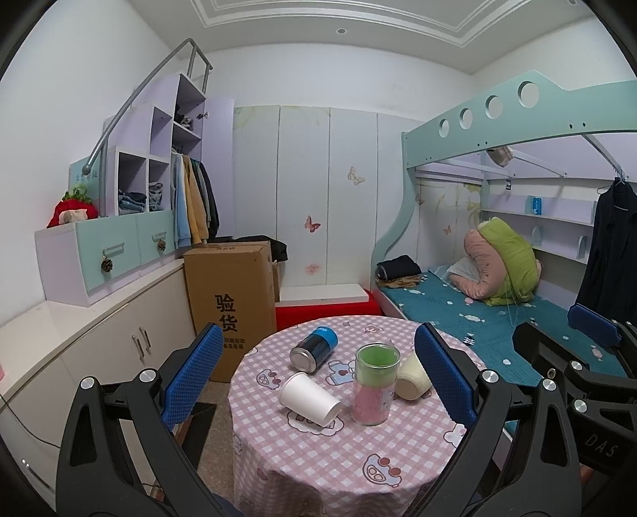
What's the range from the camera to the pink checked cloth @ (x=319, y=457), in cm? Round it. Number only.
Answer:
26
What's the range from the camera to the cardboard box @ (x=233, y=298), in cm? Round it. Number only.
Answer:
119
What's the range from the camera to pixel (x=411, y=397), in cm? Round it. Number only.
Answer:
36
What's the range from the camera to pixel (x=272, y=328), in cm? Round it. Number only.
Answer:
127
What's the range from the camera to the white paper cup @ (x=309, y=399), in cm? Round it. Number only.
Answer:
33
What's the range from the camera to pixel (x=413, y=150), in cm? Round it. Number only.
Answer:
164
